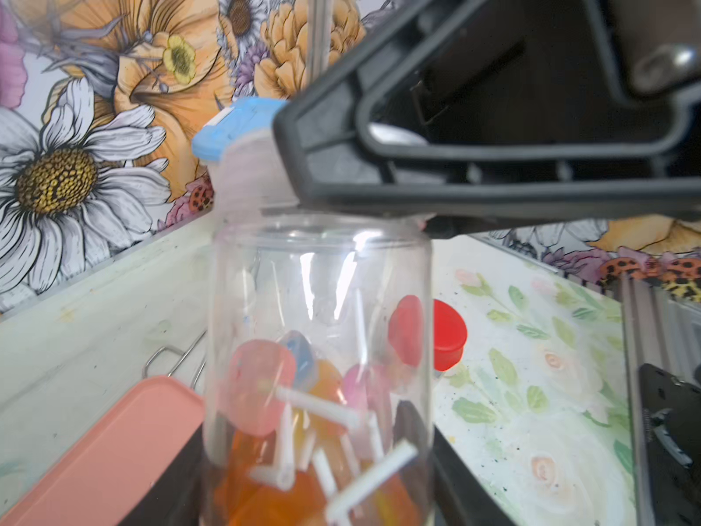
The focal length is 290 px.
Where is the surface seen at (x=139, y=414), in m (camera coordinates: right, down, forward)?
(-0.233, 0.157, 0.305)

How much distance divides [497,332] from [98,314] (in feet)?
1.91

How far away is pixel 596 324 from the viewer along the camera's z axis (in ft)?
1.68

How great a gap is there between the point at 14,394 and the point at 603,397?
0.71 metres

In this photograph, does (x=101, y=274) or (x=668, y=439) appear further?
(x=101, y=274)

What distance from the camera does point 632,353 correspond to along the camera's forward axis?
0.48 metres

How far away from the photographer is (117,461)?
0.27 m

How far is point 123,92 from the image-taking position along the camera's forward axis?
401mm

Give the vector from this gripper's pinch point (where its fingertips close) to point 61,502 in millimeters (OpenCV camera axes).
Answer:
(-252, 157, 150)

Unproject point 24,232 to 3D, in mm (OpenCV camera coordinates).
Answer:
(-460, -40, 364)

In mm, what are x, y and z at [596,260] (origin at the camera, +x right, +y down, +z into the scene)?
(467, -6, 625)

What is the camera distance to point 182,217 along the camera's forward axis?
0.58m

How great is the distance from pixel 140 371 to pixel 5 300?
0.834 feet

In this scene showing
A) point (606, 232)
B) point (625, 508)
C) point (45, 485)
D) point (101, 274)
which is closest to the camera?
point (45, 485)

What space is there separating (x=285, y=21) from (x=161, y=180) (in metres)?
0.41

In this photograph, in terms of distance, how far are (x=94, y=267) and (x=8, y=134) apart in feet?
0.70

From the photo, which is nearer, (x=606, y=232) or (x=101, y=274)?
(x=101, y=274)

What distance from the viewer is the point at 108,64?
373 millimetres

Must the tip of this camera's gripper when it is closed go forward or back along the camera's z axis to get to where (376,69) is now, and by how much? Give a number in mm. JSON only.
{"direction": "back", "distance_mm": 45}

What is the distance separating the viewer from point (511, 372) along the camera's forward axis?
1.389ft

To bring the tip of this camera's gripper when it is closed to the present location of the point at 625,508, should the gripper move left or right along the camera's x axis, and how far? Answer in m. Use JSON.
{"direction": "right", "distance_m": 0.282}

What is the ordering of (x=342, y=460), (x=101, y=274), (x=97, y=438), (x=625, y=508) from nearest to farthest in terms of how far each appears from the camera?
(x=342, y=460), (x=97, y=438), (x=625, y=508), (x=101, y=274)

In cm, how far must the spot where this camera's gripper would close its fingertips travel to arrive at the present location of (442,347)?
23.7

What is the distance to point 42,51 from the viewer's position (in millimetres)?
312

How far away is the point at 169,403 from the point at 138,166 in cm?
37.1

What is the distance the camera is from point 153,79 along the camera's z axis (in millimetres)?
427

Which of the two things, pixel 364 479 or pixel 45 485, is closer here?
pixel 364 479
